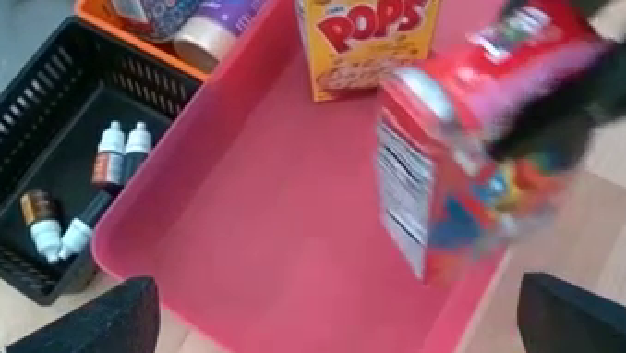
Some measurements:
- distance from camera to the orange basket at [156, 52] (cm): 35.9
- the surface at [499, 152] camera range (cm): 20.7
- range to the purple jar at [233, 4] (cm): 37.8
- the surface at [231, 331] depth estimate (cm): 34.7
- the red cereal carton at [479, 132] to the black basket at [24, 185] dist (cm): 31.2
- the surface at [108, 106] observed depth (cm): 40.6
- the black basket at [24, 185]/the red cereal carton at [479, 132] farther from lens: black basket
